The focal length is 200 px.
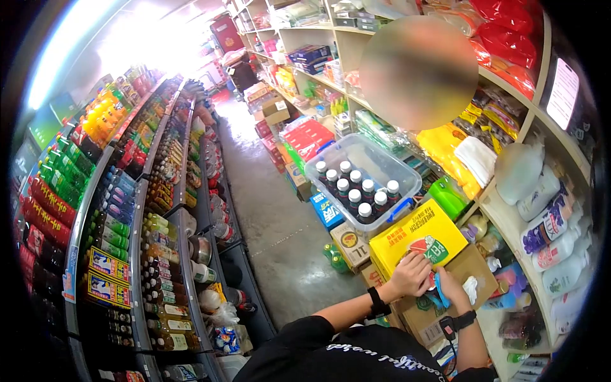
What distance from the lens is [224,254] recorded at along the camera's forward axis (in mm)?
1519

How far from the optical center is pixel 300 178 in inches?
46.69

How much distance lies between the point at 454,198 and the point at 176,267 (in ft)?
4.136

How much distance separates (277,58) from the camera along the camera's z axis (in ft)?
4.635

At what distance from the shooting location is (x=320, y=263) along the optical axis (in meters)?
1.480

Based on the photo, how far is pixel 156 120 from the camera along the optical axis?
1.164m

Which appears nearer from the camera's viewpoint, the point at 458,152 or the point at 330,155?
the point at 458,152

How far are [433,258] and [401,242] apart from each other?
4.51 inches

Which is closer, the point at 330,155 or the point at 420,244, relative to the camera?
the point at 420,244

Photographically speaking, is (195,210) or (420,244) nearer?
(420,244)

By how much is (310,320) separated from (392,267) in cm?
26.6

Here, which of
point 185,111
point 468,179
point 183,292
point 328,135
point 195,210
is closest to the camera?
point 468,179

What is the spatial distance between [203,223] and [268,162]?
1.075m

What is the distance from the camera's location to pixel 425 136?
1.854 feet

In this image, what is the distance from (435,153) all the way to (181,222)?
1.293m

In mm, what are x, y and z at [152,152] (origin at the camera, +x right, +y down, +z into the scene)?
(-994, -244, 937)

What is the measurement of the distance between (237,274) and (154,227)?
84.1 cm

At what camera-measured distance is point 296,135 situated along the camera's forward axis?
1.153 meters

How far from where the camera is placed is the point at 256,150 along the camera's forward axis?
233.8 centimetres

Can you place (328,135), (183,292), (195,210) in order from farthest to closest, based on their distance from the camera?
(195,210), (328,135), (183,292)

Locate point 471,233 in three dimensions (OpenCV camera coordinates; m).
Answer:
(0.592, 0.154, 0.509)

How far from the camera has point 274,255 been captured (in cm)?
159.2

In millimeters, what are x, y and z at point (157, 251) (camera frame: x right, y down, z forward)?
(-721, 293, 696)
